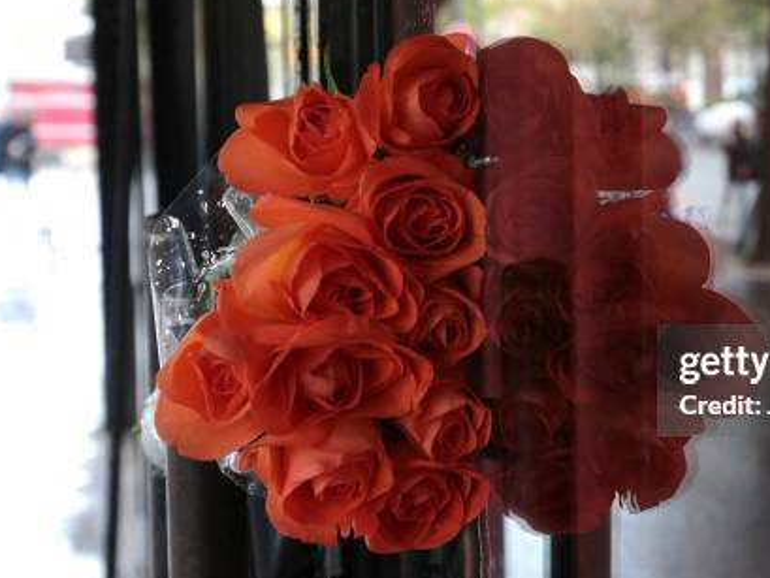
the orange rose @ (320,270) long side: 0.070 metres
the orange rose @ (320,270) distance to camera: 0.764 metres
